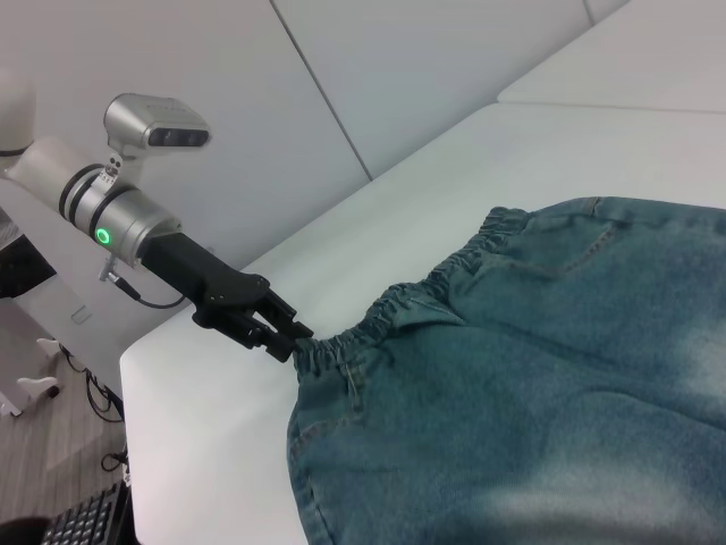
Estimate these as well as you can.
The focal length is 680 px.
Given the point at (27, 483) and the point at (157, 386), the farther one from the lens is the point at (27, 483).
The picture puts the waistband at (374, 324) at a depth of 22 inches.
Given the point at (219, 450) and the point at (148, 277), the farther one from the lens is the point at (148, 277).
The distance from the camera to the point at (230, 359) comes out to 28 inches.
From where the picture was taken, the point at (432, 75) is about 36 inches away.
From where the picture was taken, the point at (148, 60) is about 31 inches away.
The actual distance between the waistband at (374, 324) and the point at (148, 277) is close to 18 inches.
